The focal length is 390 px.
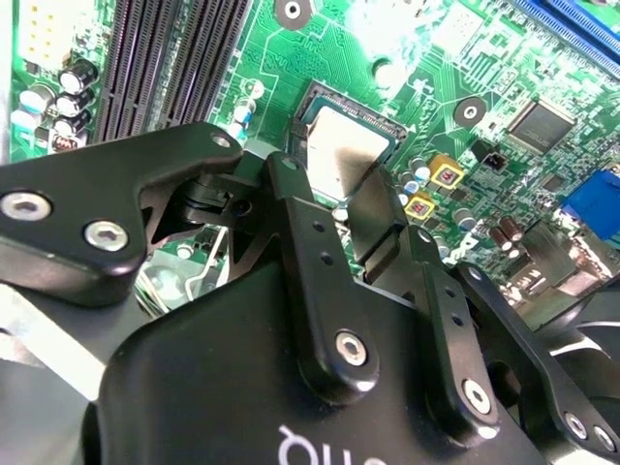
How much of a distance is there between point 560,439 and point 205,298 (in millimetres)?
82

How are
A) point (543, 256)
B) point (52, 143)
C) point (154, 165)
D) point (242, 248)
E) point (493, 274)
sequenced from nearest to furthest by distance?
point (154, 165) < point (242, 248) < point (52, 143) < point (543, 256) < point (493, 274)

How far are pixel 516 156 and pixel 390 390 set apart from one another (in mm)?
126

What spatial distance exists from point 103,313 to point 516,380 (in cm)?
10.0

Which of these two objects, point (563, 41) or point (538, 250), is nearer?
point (563, 41)

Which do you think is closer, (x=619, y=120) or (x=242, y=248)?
(x=242, y=248)

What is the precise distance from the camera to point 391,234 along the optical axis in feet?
0.425

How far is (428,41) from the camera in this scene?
12.9 cm

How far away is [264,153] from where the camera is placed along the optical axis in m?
0.148

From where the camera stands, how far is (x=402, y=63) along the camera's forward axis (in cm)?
13.4

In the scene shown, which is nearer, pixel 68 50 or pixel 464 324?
pixel 464 324

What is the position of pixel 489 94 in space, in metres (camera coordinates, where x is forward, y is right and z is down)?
(0.141, 0.067, -0.050)

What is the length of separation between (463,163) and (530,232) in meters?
0.054

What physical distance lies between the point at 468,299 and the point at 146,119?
0.128m

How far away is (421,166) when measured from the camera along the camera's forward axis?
0.152 metres

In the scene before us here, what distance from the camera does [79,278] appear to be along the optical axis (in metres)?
0.062

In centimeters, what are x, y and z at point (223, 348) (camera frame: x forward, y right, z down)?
(6.4, -1.4, 2.0)

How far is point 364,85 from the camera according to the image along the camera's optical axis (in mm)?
139

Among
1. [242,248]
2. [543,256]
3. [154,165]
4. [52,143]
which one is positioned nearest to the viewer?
[154,165]

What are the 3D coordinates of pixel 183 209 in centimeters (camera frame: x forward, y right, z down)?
(10.9, -3.5, -0.6)

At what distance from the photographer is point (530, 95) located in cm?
14.1

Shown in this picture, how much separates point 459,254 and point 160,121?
150mm

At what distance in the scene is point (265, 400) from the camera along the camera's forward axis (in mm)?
61
